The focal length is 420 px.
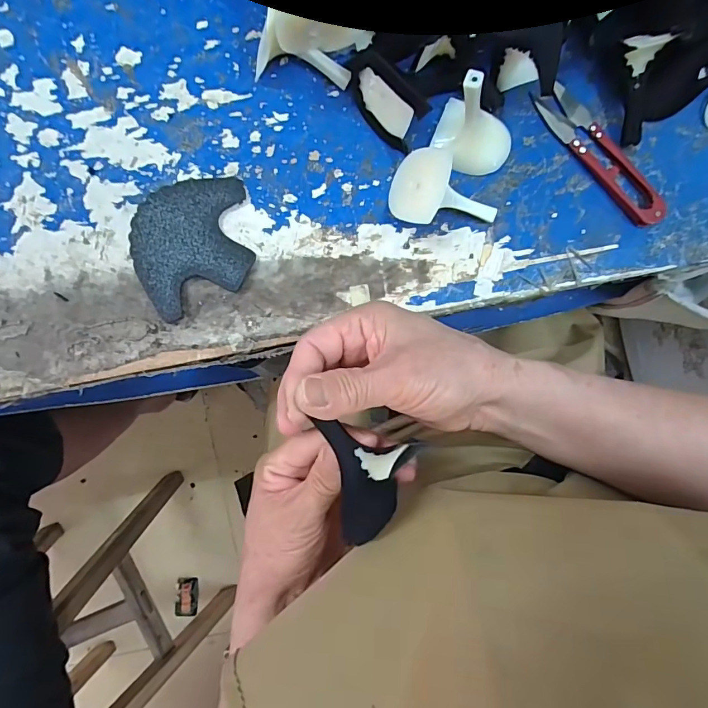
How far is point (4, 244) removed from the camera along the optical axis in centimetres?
28.0

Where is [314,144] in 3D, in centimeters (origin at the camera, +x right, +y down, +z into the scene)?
(-2.6, -14.0, 28.4)

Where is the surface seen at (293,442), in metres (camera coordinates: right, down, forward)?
(-0.036, 0.052, 0.250)

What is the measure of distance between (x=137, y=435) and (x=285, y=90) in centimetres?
94.1

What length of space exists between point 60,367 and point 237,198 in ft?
0.538

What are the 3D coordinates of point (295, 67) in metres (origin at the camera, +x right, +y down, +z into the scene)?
(-0.039, -0.190, 0.281)

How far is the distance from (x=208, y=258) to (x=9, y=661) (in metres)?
0.398

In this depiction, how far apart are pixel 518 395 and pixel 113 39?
0.336 m

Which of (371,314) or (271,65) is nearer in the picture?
(371,314)

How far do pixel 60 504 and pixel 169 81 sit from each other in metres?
1.028

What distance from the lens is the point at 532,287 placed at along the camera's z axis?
289 mm

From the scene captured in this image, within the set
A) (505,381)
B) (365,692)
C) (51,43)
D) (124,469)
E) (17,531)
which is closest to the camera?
(365,692)

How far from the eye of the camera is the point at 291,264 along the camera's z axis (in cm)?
28.7

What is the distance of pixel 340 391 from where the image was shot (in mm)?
201

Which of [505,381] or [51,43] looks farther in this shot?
[51,43]

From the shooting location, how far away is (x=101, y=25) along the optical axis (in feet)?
0.908

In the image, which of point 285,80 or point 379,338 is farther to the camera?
point 285,80

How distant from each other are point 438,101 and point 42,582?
0.575 m

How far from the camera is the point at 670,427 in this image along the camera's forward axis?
233mm

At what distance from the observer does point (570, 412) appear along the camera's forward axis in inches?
8.99

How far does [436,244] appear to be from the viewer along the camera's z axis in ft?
0.943

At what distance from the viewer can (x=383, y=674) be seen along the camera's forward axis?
0.543 ft

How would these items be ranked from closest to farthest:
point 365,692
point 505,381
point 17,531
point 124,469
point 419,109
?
point 365,692, point 505,381, point 419,109, point 17,531, point 124,469
